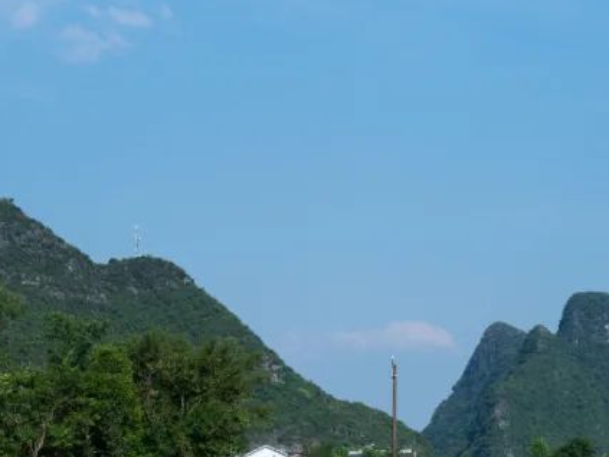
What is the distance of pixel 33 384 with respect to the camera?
209 ft

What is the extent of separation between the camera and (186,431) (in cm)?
6562

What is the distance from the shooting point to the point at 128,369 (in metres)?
66.3

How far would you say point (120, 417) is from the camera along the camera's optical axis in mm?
64015

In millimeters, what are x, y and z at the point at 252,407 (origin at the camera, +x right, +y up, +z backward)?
(-2745, -9466, -71460)

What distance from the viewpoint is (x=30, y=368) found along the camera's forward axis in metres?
67.1

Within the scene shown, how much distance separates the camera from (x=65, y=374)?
210 ft

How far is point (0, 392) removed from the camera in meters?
62.4

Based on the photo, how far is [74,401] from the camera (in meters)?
63.7

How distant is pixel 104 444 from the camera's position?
211ft
